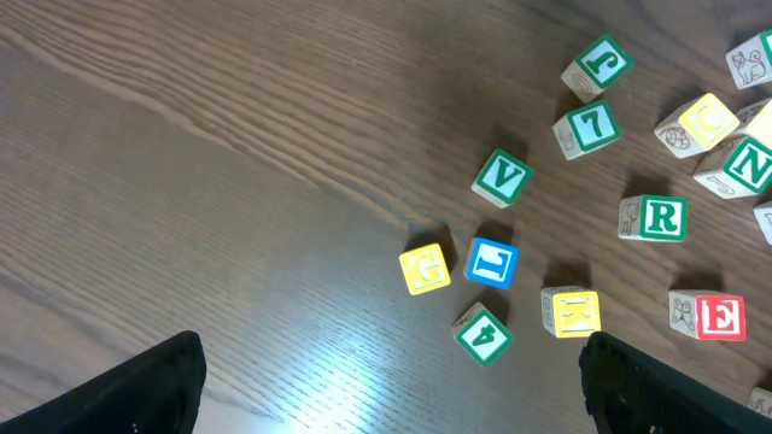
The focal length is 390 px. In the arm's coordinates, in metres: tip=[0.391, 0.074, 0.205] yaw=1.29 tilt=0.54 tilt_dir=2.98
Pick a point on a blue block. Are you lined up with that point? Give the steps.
Blue block: at (491, 258)
Going straight down, the gripper lands at: (404, 285)
Offset right in the image ≈ 0.060 m
Offset up in the image ≈ 0.019 m
Image right, in the arm's axes = (cos(yaw), sin(yaw)) = (cos(1.29), sin(1.29)) = (0.277, 0.961)
Image up, in the arm's axes = (-sin(yaw), cos(yaw)) = (-0.961, 0.277)
Move = offset right × image right + offset up × image up = 0.060 × (0.277, 0.961) + 0.019 × (-0.961, 0.277) = (-0.002, 0.063) m
New position = tip + move = (0.391, 0.074) + (-0.002, 0.063) = (0.389, 0.137) m
Length of the move = √((-0.002)² + 0.063²) = 0.063 m
Lined up (within 0.02 m)? 0.063 ≥ 0.02, so no
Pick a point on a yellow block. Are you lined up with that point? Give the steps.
Yellow block: at (422, 261)
Going straight down, the gripper lands at: (404, 285)
Offset right in the image ≈ 0.012 m
Offset up in the image ≈ 0.017 m
Image right, in the arm's axes = (cos(yaw), sin(yaw)) = (cos(1.29), sin(1.29)) = (0.277, 0.961)
Image up, in the arm's axes = (-sin(yaw), cos(yaw)) = (-0.961, 0.277)
Move = offset right × image right + offset up × image up = 0.012 × (0.277, 0.961) + 0.017 × (-0.961, 0.277) = (-0.013, 0.016) m
New position = tip + move = (0.391, 0.074) + (-0.013, 0.016) = (0.378, 0.090) m
Length of the move = √((-0.013)² + 0.016²) = 0.021 m
Lined up (within 0.02 m)? 0.021 ≥ 0.02, so no
